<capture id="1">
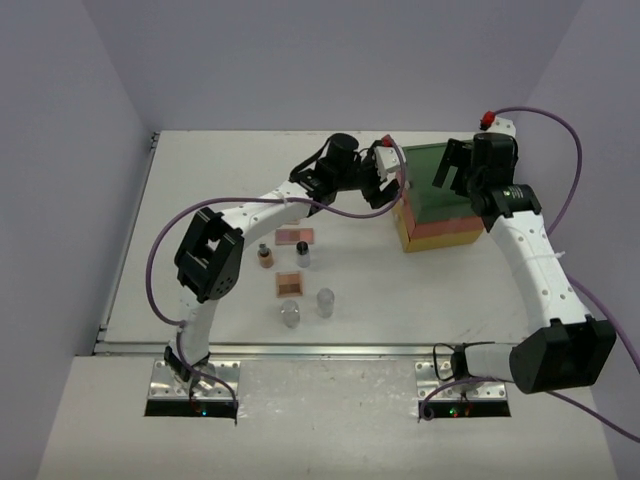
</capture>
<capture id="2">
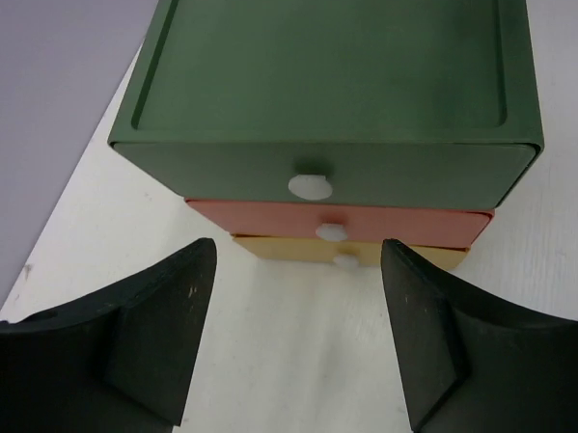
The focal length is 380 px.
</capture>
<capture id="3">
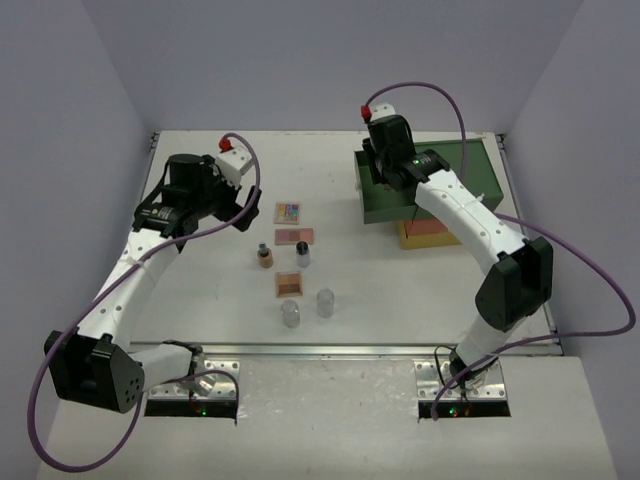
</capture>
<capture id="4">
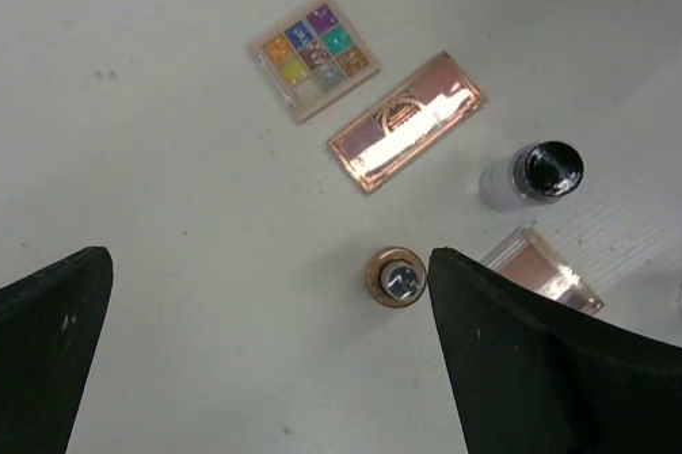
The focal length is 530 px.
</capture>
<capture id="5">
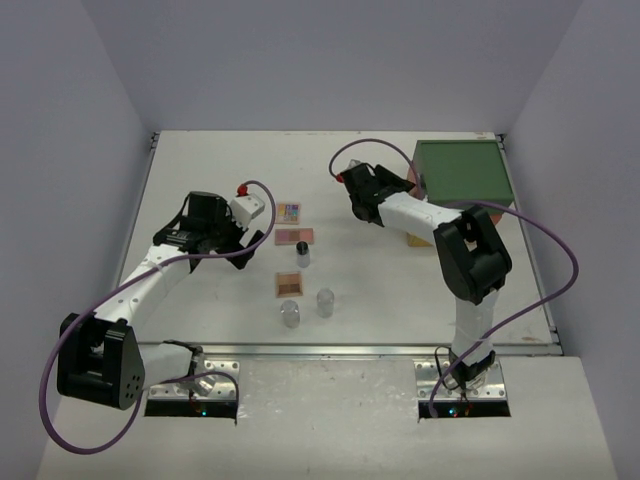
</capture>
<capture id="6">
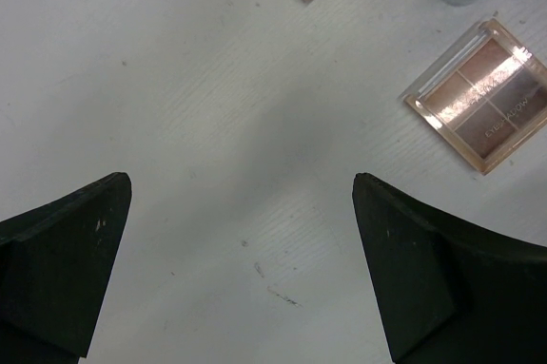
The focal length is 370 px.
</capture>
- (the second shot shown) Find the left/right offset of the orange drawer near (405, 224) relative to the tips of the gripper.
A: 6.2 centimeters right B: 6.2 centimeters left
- A
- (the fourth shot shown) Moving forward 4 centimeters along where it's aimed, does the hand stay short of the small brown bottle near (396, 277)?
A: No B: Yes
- B
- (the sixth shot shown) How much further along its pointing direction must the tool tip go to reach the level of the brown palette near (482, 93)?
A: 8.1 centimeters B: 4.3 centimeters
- A
